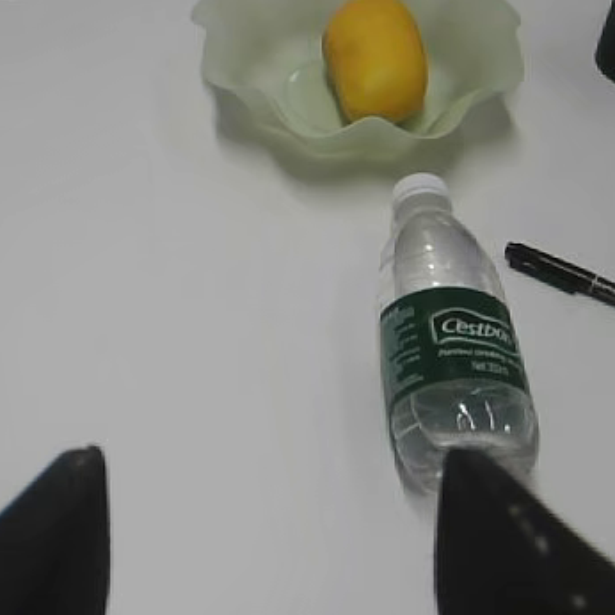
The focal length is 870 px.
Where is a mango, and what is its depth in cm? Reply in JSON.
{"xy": [375, 55], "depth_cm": 54.0}
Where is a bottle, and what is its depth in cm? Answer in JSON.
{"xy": [454, 375], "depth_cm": 34.3}
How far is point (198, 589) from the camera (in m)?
0.36
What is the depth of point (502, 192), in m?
0.52
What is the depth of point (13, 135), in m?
0.56
